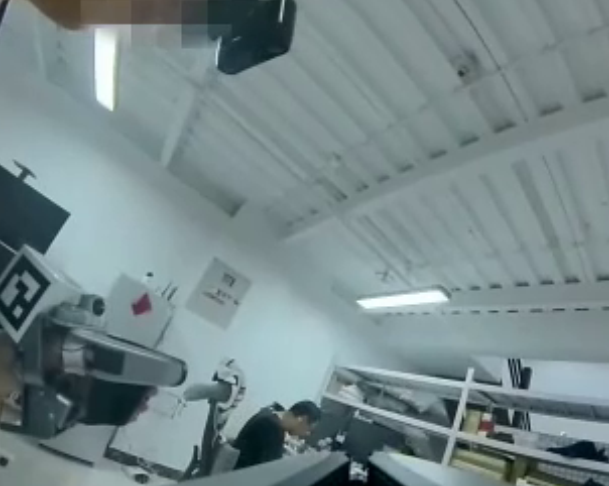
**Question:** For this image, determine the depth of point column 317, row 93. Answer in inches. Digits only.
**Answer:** 75.0

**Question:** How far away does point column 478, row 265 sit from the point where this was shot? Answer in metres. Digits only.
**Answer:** 2.372

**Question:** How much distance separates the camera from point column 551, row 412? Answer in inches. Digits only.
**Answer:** 65.2

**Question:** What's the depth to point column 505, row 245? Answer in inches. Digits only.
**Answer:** 80.4

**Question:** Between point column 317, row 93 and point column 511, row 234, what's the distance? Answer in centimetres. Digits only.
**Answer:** 164.4

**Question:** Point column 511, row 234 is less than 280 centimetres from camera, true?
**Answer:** Yes.

